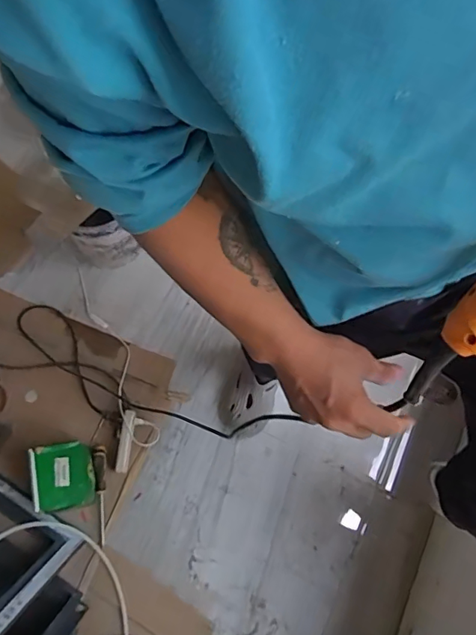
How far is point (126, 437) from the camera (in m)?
1.162
